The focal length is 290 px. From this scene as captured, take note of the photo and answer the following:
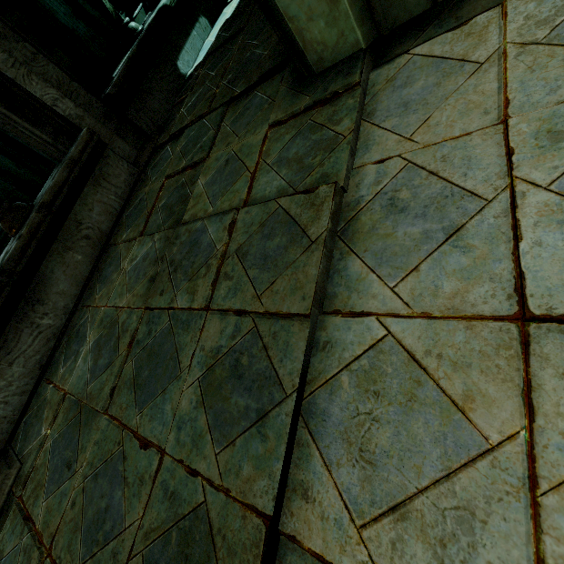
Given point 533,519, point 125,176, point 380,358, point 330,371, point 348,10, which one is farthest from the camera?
point 125,176

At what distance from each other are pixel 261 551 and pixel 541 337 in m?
1.21

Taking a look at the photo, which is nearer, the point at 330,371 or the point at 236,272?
the point at 330,371

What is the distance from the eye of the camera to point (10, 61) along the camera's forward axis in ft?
9.89

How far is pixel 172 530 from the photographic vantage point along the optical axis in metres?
1.36

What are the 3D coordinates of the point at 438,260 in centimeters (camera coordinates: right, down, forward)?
(64, -9, 120)

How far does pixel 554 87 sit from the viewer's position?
3.93 feet

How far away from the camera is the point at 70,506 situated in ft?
6.24

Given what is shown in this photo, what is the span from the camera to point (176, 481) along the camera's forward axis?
147 cm

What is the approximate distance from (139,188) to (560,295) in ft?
13.8

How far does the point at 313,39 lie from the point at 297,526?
9.01 ft

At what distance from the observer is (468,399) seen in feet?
3.09

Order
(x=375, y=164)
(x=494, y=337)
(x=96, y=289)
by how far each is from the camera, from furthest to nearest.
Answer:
(x=96, y=289)
(x=375, y=164)
(x=494, y=337)

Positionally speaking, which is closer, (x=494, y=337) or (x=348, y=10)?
(x=494, y=337)

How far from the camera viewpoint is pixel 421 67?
173cm

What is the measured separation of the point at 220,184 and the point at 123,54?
7.33m

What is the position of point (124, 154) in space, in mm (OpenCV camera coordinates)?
(-2100, -1705, 3866)

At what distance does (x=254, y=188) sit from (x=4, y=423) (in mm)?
3275

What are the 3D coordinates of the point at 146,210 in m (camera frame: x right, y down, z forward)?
(-1.53, -0.81, 3.28)

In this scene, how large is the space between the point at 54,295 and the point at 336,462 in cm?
340

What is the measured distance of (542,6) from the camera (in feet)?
4.55

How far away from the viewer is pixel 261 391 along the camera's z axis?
1.36 meters
